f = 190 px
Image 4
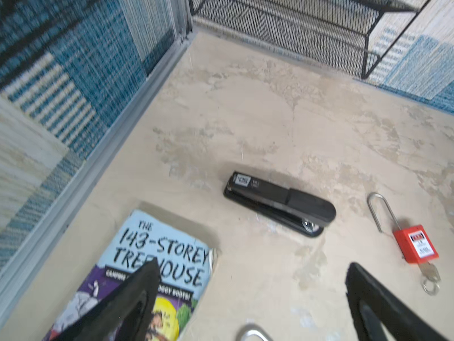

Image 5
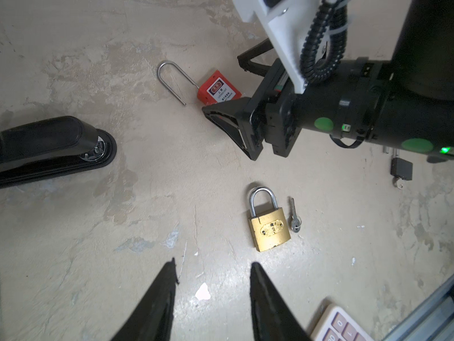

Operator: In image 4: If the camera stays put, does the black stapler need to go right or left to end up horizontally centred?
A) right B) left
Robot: B) left
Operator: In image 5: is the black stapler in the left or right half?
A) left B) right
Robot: A) left
